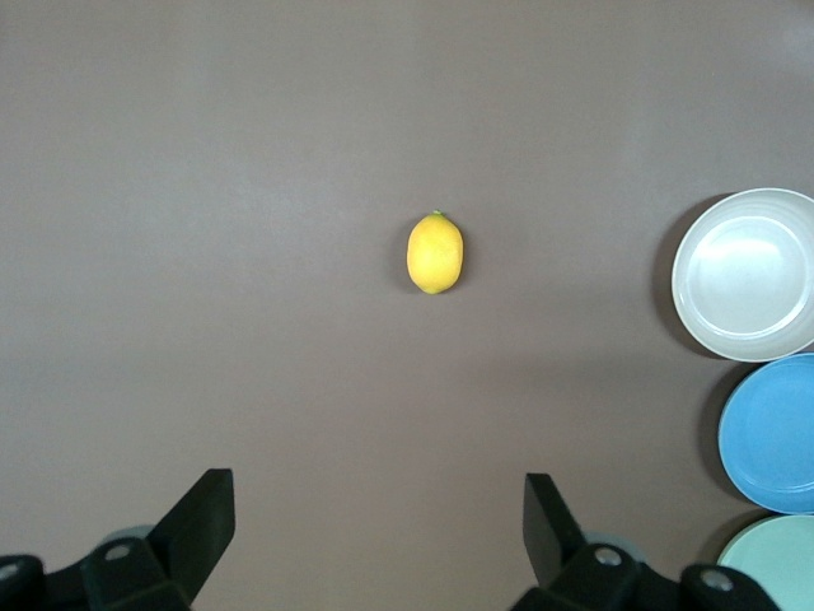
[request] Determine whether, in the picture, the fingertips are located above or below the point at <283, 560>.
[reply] The fingertips appear above the point at <283, 560> in the picture.
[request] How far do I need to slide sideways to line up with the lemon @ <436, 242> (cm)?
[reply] For the lemon @ <436, 242>: 3.8 cm right.
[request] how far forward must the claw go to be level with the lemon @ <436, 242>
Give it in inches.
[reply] It's 15.0 in.
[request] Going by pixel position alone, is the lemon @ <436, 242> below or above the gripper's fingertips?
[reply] The lemon @ <436, 242> appears above the gripper's fingertips in the picture.
